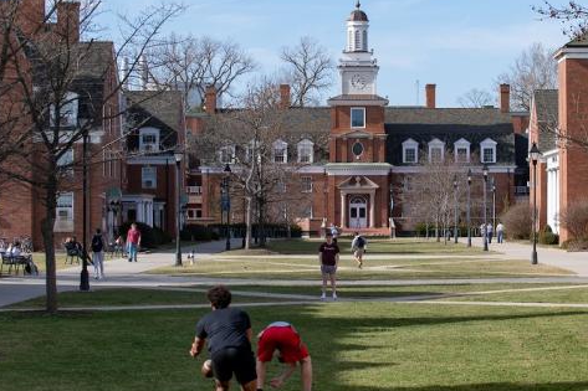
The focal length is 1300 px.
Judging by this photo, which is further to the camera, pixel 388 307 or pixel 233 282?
pixel 233 282

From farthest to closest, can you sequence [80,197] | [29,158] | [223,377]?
1. [80,197]
2. [29,158]
3. [223,377]

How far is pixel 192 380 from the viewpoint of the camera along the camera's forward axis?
17.9 metres

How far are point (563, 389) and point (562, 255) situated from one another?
5044 cm

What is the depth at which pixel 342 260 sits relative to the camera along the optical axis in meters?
60.1

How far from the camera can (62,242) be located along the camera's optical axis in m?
70.0

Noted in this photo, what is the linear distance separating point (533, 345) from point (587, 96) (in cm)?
5903

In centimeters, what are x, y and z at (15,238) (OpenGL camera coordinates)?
(-1384, -214, -6611)

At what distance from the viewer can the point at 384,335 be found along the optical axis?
23.9 metres

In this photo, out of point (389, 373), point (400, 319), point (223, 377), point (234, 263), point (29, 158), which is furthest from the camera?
point (234, 263)

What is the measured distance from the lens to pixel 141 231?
78012 mm

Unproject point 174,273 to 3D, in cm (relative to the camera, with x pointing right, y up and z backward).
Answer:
(-429, -282, -4760)

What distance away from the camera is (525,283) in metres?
39.5

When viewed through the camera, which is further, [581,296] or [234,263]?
[234,263]

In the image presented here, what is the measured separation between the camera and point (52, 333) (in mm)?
24012

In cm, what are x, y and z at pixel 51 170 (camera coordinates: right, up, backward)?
(-499, 52, -2724)

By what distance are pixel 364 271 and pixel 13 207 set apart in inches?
935

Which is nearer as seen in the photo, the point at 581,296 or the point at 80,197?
the point at 581,296

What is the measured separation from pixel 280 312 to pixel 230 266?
81.0 feet

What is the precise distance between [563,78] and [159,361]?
205 ft

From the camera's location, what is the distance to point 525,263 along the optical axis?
53.8 metres

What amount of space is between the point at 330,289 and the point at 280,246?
44235 mm

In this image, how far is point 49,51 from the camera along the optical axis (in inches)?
1171
